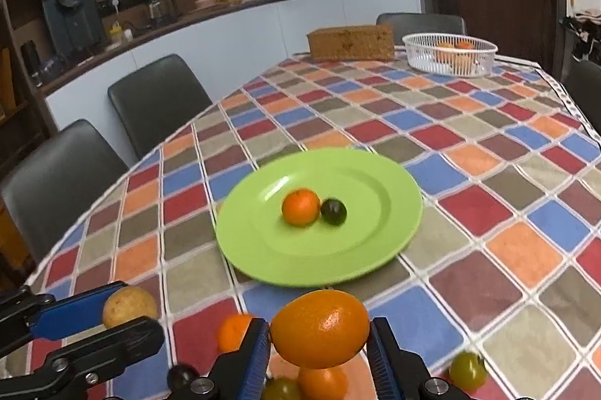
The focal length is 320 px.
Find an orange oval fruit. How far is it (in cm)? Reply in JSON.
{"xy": [318, 330], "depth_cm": 10.8}
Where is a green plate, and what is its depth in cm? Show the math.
Position in the image: (378, 191)
Edges: (216, 233), (422, 201)
Apparent size = √((422 - 216)² + (233 - 201)²) = 208 px
Actual size ≈ 21.6 cm
Depth = focal length × actual size / apparent size = 320 × 21.6 / 208 = 33.2 cm
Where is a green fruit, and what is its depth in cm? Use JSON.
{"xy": [280, 395], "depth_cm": 19.1}
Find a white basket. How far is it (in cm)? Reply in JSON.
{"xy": [432, 52], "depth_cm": 64.2}
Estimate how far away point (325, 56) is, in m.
0.849
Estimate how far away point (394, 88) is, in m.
0.613
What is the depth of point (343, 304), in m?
0.114
